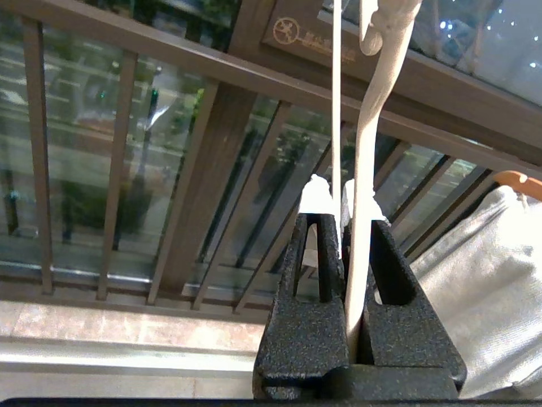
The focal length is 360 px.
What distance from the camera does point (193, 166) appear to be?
30.55 inches

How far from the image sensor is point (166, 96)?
0.687m

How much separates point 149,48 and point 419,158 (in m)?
0.580

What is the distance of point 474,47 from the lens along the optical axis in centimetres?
66.0

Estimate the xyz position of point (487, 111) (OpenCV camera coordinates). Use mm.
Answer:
(448, -191, 719)

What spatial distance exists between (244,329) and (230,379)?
277 mm

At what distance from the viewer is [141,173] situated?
82.1cm

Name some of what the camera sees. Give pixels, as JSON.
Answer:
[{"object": "white wire hanger", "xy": [362, 169]}]

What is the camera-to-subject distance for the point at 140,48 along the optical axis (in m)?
0.569

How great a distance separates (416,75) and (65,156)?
715mm

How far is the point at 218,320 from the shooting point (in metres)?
1.159

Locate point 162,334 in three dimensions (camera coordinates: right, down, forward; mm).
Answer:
(-310, 376, 1084)

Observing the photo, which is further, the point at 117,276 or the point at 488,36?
the point at 117,276

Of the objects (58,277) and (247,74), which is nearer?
(247,74)

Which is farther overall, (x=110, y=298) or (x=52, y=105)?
(x=110, y=298)

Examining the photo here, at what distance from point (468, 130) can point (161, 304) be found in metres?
0.933

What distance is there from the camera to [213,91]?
2.131 feet

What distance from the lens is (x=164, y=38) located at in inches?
22.23
